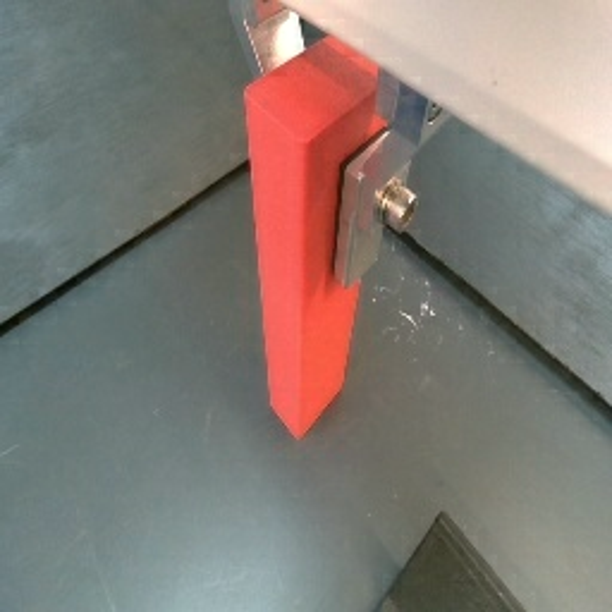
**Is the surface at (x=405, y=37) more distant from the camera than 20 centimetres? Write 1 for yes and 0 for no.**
0

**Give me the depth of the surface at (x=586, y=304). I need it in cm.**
About 21.8 centimetres

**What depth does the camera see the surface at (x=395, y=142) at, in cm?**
About 11.3 centimetres

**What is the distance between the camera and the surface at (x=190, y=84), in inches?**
About 12.0 inches

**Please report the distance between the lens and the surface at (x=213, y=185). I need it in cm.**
About 32.7 centimetres

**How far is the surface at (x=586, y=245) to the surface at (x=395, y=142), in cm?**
About 17.7 centimetres

